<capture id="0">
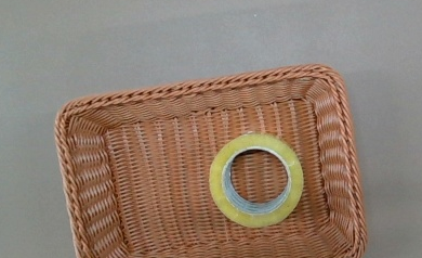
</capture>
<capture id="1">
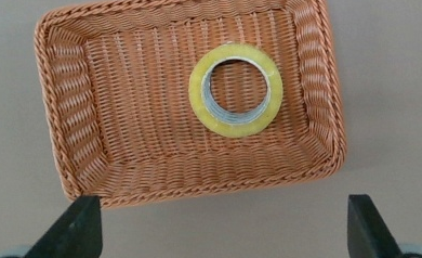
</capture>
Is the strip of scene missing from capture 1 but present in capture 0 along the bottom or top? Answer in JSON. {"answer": "top"}
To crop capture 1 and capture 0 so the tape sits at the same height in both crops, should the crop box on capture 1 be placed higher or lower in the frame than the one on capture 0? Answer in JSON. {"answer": "higher"}
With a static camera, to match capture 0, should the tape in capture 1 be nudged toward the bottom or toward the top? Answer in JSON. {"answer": "toward the bottom"}
